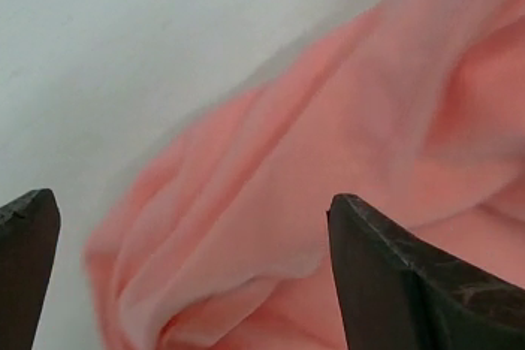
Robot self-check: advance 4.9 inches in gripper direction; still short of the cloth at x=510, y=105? No
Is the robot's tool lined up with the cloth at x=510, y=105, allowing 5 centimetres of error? No
